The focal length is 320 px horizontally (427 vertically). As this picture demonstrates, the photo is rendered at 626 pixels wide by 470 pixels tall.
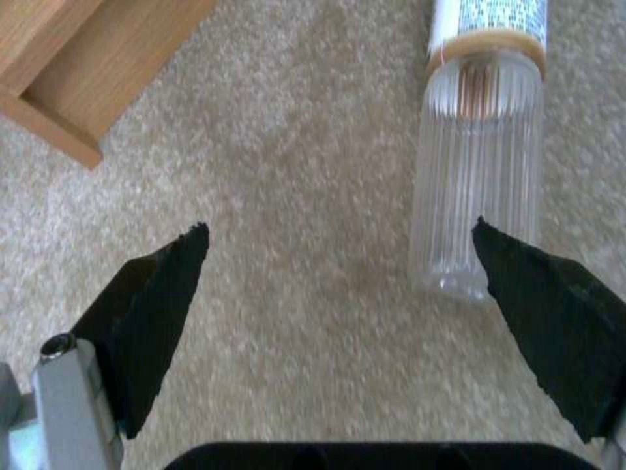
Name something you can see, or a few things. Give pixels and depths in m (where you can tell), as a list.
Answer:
- clear ribbed plastic bottle (479,177)
- beige carpet (294,196): 0.202 m

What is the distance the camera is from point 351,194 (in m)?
0.192

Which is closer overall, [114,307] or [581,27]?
[114,307]

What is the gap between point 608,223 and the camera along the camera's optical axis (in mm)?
156

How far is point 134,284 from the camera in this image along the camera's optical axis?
83 mm

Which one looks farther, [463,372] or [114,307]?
[463,372]

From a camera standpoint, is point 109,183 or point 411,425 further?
point 109,183

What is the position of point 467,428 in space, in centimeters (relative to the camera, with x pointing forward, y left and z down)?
(15.2, -7.4, 6.9)

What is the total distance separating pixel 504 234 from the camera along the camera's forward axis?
107 mm

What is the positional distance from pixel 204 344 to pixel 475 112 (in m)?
0.190

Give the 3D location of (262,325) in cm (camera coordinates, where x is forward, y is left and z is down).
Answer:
(18.9, 3.0, 4.0)

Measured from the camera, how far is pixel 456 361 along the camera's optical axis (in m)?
0.159

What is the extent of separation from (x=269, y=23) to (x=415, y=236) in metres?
0.162

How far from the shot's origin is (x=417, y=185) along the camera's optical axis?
183 mm

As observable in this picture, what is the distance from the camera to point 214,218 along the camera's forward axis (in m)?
0.214

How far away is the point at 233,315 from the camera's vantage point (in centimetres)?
19.5

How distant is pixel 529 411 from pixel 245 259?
0.161 metres

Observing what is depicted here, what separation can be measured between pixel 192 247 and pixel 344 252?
0.319 feet
